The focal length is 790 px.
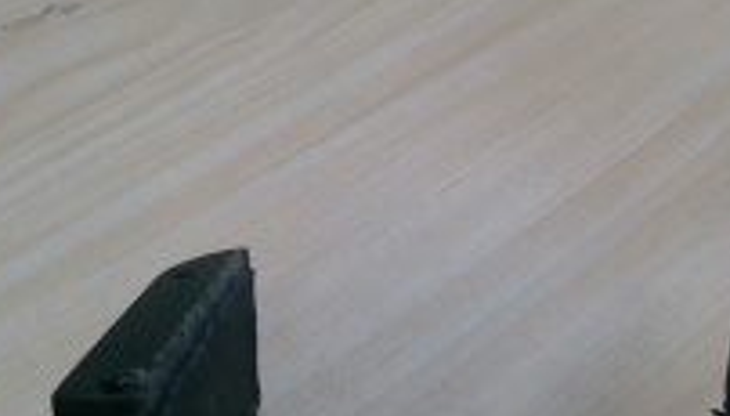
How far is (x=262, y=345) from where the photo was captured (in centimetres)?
14.3

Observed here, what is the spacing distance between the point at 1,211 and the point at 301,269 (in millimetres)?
61

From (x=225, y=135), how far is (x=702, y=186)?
4.10 inches

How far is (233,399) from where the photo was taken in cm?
9.0

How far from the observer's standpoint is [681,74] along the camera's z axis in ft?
0.616

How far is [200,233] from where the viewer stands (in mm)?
158

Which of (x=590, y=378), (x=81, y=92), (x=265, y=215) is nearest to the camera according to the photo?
(x=590, y=378)

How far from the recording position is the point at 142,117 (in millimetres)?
178

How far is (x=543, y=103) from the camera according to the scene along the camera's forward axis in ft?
0.594

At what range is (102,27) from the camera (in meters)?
0.196

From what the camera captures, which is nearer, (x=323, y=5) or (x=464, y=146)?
(x=464, y=146)

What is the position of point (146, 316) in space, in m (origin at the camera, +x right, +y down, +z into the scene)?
(-0.022, 0.011, 0.082)

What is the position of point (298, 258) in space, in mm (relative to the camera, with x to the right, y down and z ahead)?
(-13, 10, 155)

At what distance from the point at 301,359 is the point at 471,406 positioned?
3.1cm

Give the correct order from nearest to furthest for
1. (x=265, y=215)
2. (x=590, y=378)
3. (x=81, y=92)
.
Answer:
(x=590, y=378) < (x=265, y=215) < (x=81, y=92)

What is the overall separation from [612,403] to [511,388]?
0.060 ft

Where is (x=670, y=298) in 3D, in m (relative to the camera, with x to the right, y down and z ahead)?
(0.060, 0.018, 0.148)

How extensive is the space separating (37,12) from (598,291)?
0.486 feet

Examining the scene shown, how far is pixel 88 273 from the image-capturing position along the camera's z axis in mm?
152

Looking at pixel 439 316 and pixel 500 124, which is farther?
pixel 500 124

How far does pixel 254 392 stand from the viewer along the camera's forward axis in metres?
0.101

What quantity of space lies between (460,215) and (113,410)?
0.338 feet

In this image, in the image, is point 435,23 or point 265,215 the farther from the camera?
point 435,23
